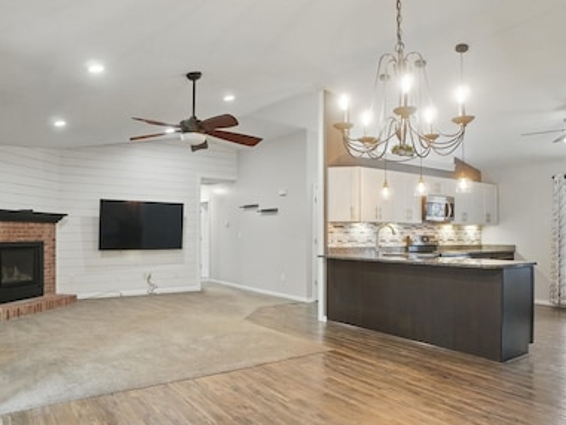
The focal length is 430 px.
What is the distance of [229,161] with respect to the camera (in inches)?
386

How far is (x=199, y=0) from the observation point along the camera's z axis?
3251 mm

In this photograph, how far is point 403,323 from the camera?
5092 millimetres

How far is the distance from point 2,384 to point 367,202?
5.06 metres

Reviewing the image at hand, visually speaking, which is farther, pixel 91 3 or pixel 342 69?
pixel 342 69

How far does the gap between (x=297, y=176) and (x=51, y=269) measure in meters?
4.74

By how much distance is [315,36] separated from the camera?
413cm

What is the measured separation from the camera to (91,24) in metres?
3.34

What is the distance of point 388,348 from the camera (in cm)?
467

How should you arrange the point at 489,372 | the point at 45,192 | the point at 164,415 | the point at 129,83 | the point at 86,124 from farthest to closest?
the point at 45,192 → the point at 86,124 → the point at 129,83 → the point at 489,372 → the point at 164,415

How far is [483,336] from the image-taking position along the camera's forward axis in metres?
4.32

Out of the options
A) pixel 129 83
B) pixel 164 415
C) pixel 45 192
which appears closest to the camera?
pixel 164 415

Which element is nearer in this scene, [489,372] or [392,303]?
[489,372]

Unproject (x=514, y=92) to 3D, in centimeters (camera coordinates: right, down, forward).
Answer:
(292, -150, 562)

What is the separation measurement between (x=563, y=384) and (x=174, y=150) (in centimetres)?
765

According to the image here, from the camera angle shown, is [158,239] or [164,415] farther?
[158,239]

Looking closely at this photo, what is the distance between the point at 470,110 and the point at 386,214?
1.93 meters

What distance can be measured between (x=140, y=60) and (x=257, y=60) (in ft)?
3.75

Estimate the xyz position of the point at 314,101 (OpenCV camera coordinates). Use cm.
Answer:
(45, -159, 638)

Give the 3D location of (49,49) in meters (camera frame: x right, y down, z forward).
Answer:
(-1.92, -1.33, 3.63)

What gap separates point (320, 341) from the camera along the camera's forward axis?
195 inches

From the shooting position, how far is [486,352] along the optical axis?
14.0 feet

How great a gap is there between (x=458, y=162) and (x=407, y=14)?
546cm
